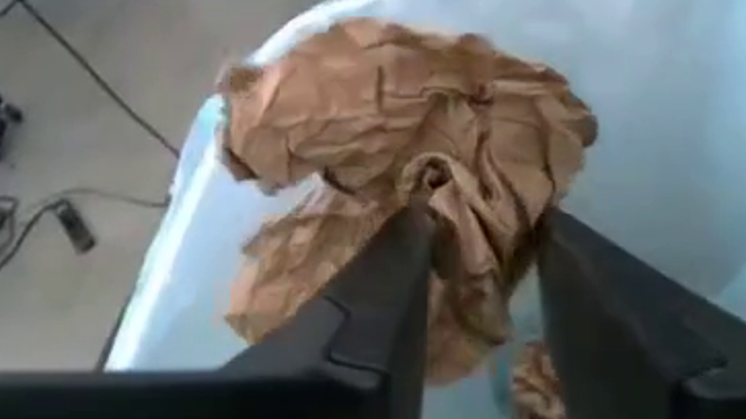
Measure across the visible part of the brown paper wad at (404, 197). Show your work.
True span: about 5.1 cm
Endpoints: (223, 157), (534, 227)
Span in the image = sqrt((534 - 223)^2 + (227 - 157)^2) = 319 px
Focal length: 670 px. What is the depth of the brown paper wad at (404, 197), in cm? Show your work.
Depth = focal length * true span / span in the image = 670 * 5.1 / 319 = 10.7 cm
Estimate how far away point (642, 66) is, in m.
0.241
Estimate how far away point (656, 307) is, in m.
0.072
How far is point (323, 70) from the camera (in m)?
0.106
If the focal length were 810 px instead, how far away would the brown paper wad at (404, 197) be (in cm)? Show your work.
Depth = focal length * true span / span in the image = 810 * 5.1 / 319 = 12.9 cm
